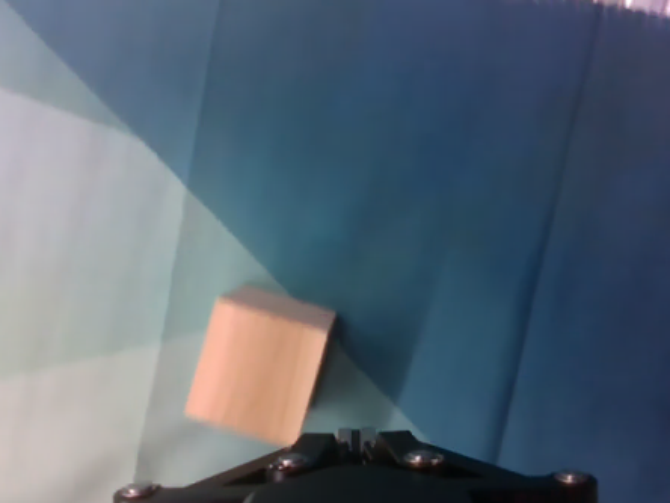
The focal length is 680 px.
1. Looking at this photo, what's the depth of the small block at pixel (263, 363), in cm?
It's roughly 33.5 centimeters from the lens.
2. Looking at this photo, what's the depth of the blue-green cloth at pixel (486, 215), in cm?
It's roughly 37.7 centimeters from the lens.
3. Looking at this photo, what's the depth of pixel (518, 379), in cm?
It's roughly 38.3 centimeters from the lens.
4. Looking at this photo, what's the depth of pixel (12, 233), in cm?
It's roughly 40.0 centimeters from the lens.
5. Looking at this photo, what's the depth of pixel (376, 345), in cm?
It's roughly 38.7 centimeters from the lens.
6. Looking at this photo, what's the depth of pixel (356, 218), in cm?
It's roughly 38.3 centimeters from the lens.
